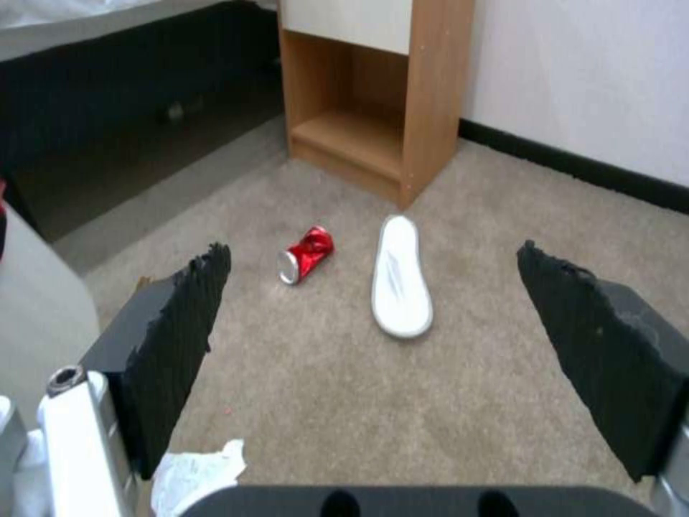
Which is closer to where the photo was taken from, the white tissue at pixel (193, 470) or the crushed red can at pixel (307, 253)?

the white tissue

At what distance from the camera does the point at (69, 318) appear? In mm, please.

roughly 301 mm

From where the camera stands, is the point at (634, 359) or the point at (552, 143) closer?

the point at (634, 359)

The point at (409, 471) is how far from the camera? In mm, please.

roughly 467 mm

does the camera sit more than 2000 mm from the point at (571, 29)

no

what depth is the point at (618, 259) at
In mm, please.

roughly 727 mm

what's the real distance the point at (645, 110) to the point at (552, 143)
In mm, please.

roughly 195 mm

